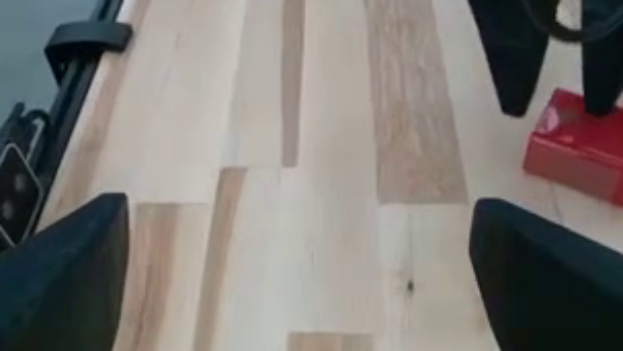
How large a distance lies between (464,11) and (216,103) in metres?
0.186

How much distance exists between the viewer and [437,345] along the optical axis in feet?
1.002

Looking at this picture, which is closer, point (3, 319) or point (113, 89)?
point (3, 319)

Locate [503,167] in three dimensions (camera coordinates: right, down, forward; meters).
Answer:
(0.101, -0.005, 0.372)

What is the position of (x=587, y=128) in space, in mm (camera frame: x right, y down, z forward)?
(138, -25, 352)

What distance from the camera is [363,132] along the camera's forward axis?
39.3 cm

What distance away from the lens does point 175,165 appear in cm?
38.3

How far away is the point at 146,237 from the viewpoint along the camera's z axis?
34.8 cm

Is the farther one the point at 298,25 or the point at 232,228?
the point at 298,25

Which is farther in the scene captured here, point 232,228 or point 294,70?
point 294,70

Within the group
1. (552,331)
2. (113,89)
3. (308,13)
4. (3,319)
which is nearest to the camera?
(3,319)

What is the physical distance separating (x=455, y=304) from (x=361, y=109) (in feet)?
0.446

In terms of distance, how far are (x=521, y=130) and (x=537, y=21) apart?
115 millimetres

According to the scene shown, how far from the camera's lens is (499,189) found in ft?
1.186

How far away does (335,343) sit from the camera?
1.008 feet

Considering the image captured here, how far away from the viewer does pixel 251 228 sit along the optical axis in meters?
0.350

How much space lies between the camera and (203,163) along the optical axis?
1.252 ft

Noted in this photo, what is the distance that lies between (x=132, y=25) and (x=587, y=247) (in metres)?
0.437

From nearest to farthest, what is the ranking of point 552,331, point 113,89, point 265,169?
point 552,331
point 265,169
point 113,89

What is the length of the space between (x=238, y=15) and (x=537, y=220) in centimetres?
40.6

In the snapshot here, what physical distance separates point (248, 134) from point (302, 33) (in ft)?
0.334

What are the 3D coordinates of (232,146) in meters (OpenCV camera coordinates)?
(-0.047, -0.017, 0.389)

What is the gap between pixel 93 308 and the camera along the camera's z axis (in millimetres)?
87
